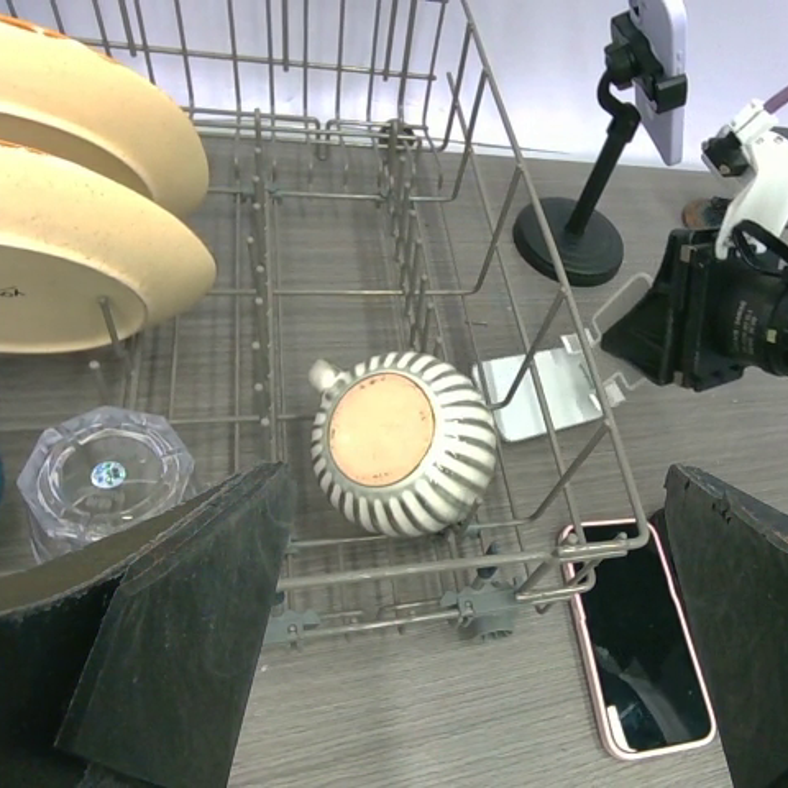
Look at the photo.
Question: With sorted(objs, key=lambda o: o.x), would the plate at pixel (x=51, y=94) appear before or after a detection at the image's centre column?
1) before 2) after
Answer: 1

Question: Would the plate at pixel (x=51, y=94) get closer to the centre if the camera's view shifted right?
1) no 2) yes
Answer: 1

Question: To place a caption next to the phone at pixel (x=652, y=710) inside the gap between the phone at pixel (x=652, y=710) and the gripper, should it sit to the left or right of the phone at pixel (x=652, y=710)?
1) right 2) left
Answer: 2

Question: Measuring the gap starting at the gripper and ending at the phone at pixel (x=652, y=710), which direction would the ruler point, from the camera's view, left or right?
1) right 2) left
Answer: 1

